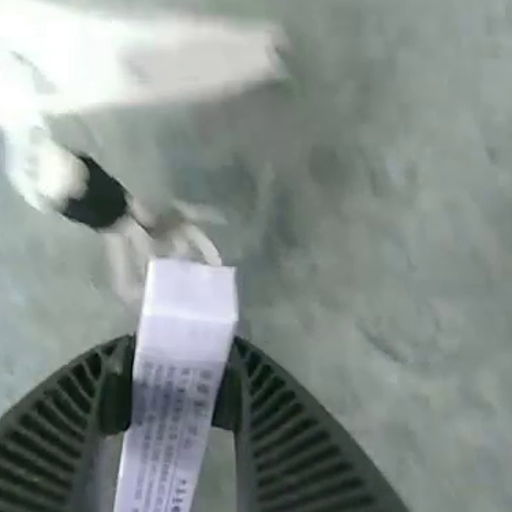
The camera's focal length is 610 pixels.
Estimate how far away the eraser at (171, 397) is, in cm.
12.8
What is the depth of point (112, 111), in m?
0.362
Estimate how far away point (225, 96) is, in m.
0.344
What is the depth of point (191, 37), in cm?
35.3
